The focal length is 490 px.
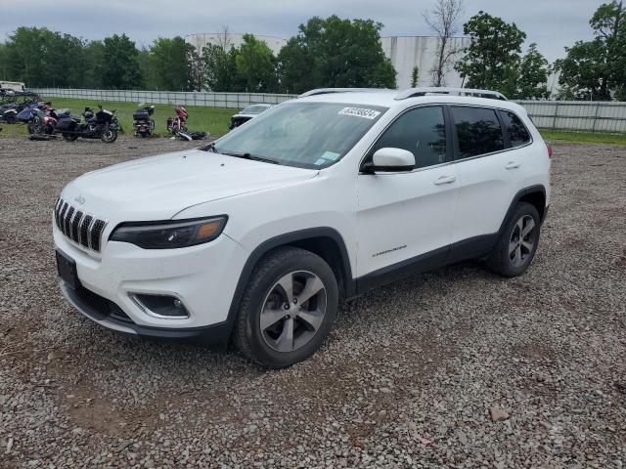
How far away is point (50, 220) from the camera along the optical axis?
664 centimetres

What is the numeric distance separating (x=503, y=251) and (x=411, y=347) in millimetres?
1740

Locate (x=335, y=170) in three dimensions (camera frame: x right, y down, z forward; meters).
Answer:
(0.14, -0.42, 3.18)

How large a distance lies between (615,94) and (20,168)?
122ft

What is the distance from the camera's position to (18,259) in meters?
5.05

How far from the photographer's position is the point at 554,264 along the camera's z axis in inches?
213

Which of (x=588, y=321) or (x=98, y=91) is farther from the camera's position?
(x=98, y=91)

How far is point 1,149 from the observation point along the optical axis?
47.6 feet

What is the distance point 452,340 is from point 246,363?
60.3 inches

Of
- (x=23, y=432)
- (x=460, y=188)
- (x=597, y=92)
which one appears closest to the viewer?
(x=23, y=432)

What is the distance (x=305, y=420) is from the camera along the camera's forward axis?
2707mm

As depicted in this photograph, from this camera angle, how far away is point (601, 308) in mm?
4285

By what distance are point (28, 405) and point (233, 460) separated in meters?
1.26

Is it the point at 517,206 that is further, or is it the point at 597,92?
the point at 597,92

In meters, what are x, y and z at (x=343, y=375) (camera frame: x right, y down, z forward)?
(0.20, 0.91, 3.13)

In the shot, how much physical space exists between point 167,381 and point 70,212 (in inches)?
47.6

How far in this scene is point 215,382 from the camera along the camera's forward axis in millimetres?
3010

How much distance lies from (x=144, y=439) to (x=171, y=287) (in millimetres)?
786

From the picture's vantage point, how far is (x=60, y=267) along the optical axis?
317 cm

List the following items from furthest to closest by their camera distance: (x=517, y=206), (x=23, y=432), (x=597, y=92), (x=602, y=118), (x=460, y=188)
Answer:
(x=597, y=92)
(x=602, y=118)
(x=517, y=206)
(x=460, y=188)
(x=23, y=432)

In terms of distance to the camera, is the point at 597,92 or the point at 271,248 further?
the point at 597,92

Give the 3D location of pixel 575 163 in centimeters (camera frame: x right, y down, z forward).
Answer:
(770, -208, 1434)

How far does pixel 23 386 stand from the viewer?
2906 millimetres
